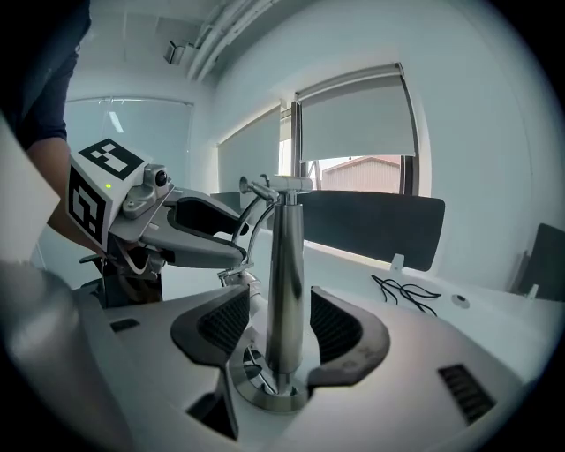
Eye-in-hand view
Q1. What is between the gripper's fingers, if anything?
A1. A shiny metal post with a round base is between the fingers.

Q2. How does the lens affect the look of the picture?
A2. It is a wide fisheye view with curved lines and dark corners.

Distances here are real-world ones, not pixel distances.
Q3. distance between the spot at (x=340, y=209) and the spot at (x=178, y=148)? Round it.
A3. 2.02 metres.

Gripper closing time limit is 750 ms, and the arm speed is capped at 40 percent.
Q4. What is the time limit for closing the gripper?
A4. 750 ms

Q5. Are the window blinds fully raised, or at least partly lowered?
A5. At least partly lowered

Q6. I'm wondering how far the spot at (x=268, y=195) is from the spot @ (x=284, y=274). Round it.
A6. 0.06 metres.

